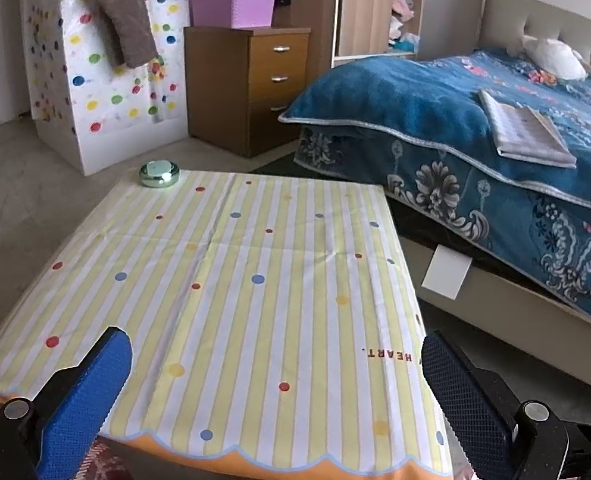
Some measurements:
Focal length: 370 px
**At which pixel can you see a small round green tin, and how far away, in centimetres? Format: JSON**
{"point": [159, 173], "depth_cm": 55.2}

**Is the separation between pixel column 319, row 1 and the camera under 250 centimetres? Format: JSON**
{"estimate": true}

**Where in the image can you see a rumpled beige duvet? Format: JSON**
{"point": null}

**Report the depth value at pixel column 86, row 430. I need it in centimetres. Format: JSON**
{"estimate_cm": 7.5}

